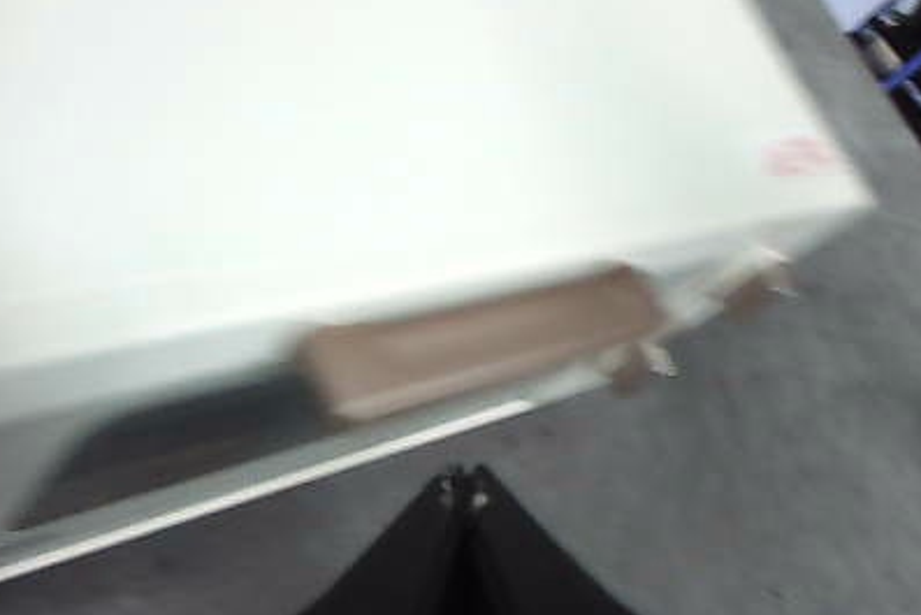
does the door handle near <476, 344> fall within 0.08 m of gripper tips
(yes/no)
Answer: no
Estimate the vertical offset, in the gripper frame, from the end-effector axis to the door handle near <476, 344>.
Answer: down by 0.042 m
